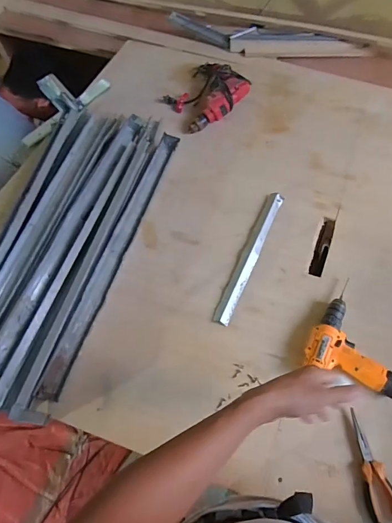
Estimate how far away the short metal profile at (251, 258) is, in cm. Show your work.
Edge pixels: (277, 193), (218, 323)
Real size ≈ 36.3 cm
Apparent size = √((277 − 218)² + (323 − 193)²) = 143 px
Focal length ≈ 370 px
Depth = focal length × real size / apparent size = 370 × 36.3 / 143 = 93.9 cm
